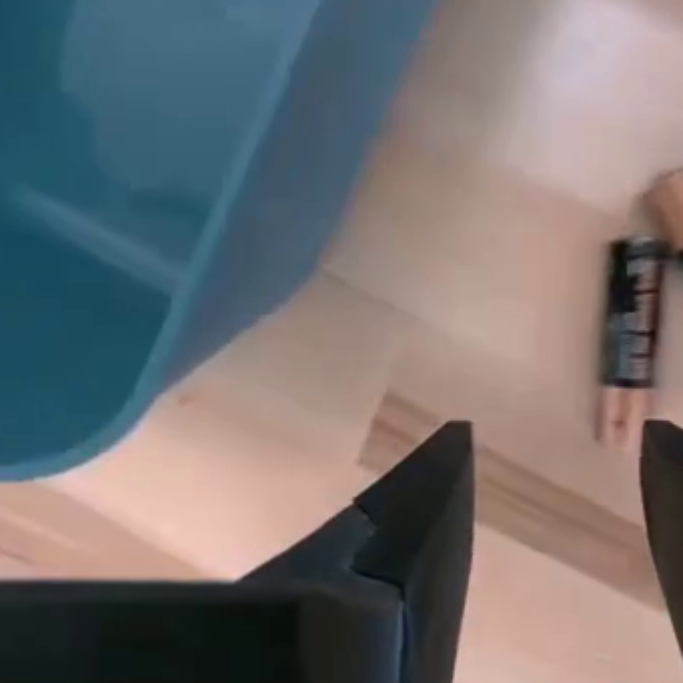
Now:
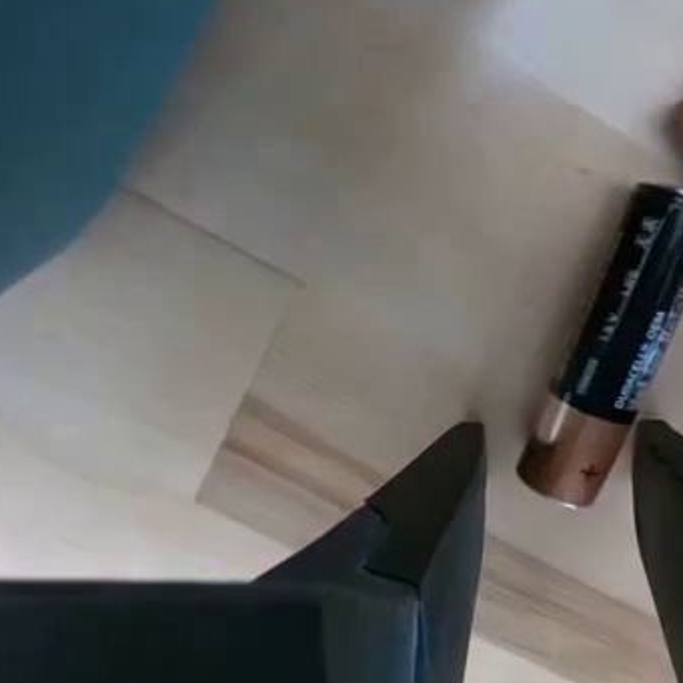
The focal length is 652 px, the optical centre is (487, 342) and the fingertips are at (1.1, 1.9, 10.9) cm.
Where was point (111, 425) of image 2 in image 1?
[307, 416]
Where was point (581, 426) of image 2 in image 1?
[606, 393]
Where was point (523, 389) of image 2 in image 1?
[567, 375]
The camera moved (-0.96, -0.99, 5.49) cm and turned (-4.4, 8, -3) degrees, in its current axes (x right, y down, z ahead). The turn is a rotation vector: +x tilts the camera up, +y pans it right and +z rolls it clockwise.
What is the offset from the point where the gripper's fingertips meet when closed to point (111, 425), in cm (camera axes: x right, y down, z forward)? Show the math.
Same point in image 1: (307, 416)
Lens distortion: small
With the camera's turn undone = (307, 416) rotated by (4.4, -8, 3) degrees = (203, 356)
Parallax in x = 203 - 111 = 92 px
Pixels from centre = 203 - 487 = -284 px
Depth = (focal length · move right - pixels from centre · move ahead) / parallax = (652 · (-0.96) - (-284) · 5.49) / 92 = (-625.92 - (-1559.16)) / 92 = 933.24 / 92 = 10.1 cm
Right of the camera = (x - centre x) · depth / focal length = (111 - 487) · 10.1 / 652 = -5.8 cm
Down from the camera = (y - centre y) · depth / focal length = (425 - 342) · 10.1 / 652 = 1.3 cm
From the fingertips = (right, down, depth) - fingertips = (-5.8, 1.3, 10.1) - (1.1, 1.9, 10.9) = (-6.9, -0.6, -0.8) cm
Between the fingers? no
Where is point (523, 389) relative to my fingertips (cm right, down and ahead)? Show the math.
Same point in image 1: (567, 375)
Lens distortion: small
With the camera's turn undone = (567, 375) rotated by (4.4, -8, 3) degrees = (475, 327)
Parallax in y = 327 - 389 = -62 px
Pixels from centre = 327 - 342 = -15 px
Depth = (focal length · move down - pixels from centre · move ahead) / parallax = (652 · (-0.99) - (-15) · 5.49) / (-62) = (-645.48 - (-82.35)) / (-62) = -563.13 / (-62) = 9.1 cm
Right of the camera = (x - centre x) · depth / focal length = (523 - 487) · 9.1 / 652 = 0.5 cm
Down from the camera = (y - centre y) · depth / focal length = (389 - 342) · 9.1 / 652 = 0.7 cm
From the fingertips = (right, down, depth) - fingertips = (0.5, 0.7, 9.1) - (1.1, 1.9, 10.9) = (-0.6, -1.2, -1.8) cm
Between the fingers? maybe
